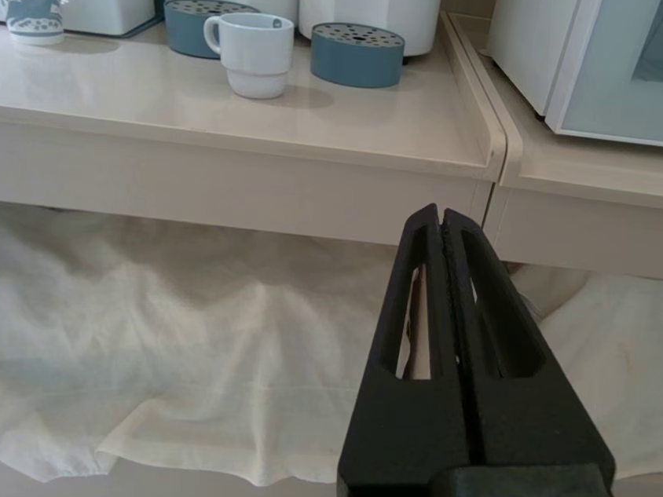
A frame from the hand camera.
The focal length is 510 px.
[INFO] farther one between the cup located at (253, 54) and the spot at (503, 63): spot at (503, 63)
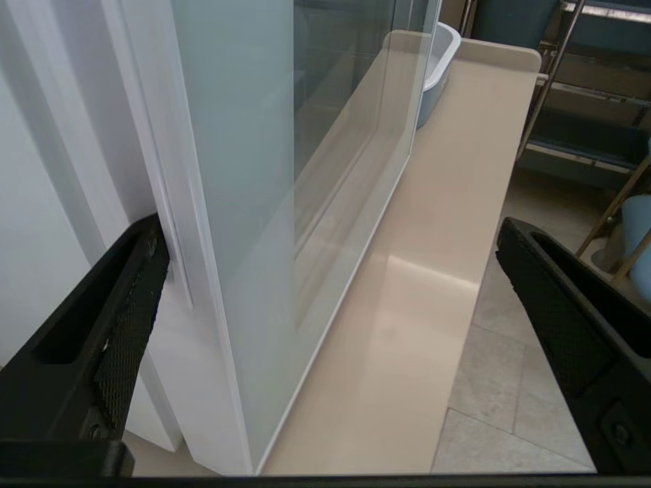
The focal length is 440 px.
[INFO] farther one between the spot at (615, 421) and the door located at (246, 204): door located at (246, 204)
